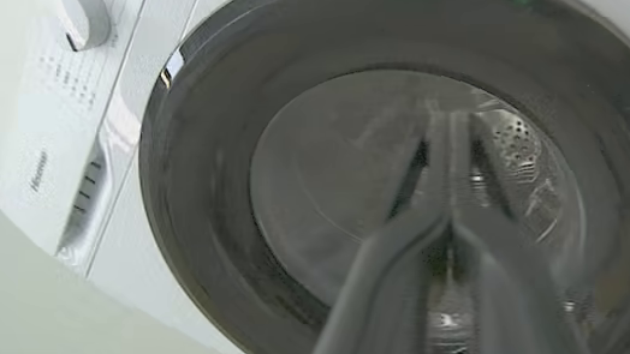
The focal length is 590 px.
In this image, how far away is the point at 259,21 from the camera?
0.427 metres

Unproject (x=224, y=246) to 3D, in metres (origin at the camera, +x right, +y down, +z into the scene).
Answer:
(-0.083, 0.063, 0.602)

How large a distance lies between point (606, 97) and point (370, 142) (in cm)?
22.6

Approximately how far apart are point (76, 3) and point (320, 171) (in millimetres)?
250

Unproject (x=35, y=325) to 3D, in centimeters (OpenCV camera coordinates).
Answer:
(-55.6, 29.4, 137.4)

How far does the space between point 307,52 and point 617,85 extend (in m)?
0.224

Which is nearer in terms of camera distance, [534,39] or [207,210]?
[534,39]

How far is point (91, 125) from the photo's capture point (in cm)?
60.3

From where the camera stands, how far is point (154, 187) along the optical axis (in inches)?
22.12

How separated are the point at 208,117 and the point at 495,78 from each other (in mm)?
236

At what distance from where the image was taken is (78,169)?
25.28 inches

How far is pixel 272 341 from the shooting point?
638 mm

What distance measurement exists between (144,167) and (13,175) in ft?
0.691

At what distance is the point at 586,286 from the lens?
19.86 inches

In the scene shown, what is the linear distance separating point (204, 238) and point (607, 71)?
391mm

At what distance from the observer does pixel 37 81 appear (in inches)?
23.71

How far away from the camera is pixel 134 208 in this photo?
63.9 centimetres

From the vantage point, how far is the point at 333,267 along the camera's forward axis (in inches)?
24.90

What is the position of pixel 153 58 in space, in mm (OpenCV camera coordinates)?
(-136, -103, 533)
